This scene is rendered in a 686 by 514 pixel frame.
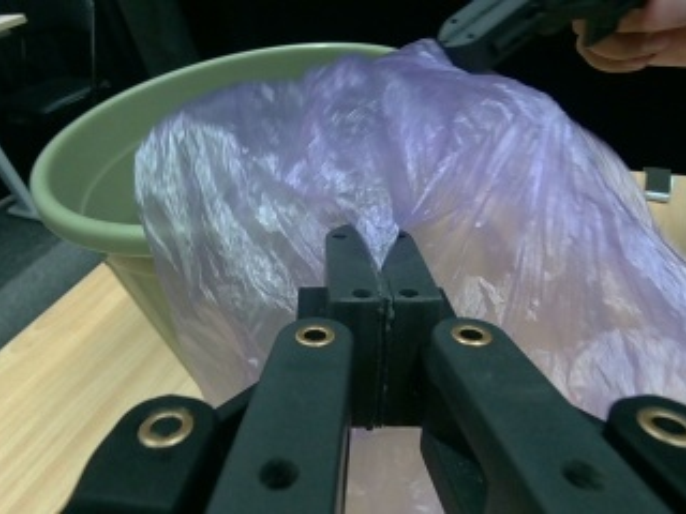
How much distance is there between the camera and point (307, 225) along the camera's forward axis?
0.139m

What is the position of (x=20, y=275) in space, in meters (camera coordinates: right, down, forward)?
(-1.133, 0.064, 1.585)

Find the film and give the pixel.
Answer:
(517,215)

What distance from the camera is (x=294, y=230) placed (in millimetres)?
139

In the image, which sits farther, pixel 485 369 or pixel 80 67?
pixel 80 67

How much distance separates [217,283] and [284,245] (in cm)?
2.5

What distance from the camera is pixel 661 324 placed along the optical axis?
5.31 inches

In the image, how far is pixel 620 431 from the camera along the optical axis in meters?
0.059

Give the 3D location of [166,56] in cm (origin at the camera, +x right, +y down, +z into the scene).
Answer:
(-53.1, -60.1, 137.2)

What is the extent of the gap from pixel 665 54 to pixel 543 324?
196mm

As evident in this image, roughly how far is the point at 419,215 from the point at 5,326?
5.484 feet

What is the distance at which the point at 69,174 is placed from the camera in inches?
9.68

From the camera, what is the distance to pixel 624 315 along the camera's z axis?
0.449 ft

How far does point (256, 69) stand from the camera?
0.329m

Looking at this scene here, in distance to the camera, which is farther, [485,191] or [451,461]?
[485,191]

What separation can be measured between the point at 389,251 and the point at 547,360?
0.063 meters

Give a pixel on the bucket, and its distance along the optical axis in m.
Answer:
(86,170), 0.264 m

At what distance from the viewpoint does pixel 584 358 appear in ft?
0.442

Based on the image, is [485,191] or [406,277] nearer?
[406,277]
